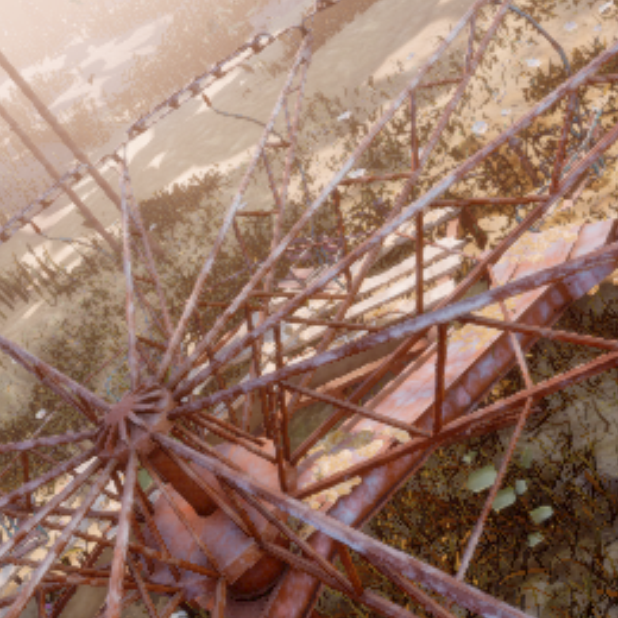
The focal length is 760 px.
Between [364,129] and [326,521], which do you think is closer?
[326,521]

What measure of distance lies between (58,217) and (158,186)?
20.2 feet

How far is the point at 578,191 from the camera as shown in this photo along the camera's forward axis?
746cm

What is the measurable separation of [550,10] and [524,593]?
1130 centimetres

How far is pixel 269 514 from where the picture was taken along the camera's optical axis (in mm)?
3434

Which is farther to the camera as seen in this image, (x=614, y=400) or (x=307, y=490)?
(x=614, y=400)

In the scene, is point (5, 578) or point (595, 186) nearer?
point (5, 578)

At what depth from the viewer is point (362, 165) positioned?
13481 millimetres

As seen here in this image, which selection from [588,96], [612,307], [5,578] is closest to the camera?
[612,307]

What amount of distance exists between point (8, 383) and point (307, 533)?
1259cm

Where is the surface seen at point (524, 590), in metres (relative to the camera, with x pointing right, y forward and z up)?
(1.58, 6.38, -2.15)

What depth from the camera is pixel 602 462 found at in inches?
273

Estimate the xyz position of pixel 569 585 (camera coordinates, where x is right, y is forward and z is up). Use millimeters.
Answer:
(1825, 6111, -2002)

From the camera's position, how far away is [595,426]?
6.86 m

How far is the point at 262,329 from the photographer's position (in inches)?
169

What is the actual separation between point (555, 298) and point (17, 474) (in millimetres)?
10206

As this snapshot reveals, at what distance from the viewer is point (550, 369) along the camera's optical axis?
26.4 ft

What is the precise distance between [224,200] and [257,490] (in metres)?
13.4

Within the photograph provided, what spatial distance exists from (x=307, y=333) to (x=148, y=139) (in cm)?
1844

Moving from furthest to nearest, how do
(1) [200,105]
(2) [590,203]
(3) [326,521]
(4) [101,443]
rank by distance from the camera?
1. (1) [200,105]
2. (2) [590,203]
3. (4) [101,443]
4. (3) [326,521]

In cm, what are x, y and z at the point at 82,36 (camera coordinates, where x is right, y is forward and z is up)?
(-1471, 4633, 1760)

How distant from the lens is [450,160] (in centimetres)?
1250

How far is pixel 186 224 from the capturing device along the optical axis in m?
16.0
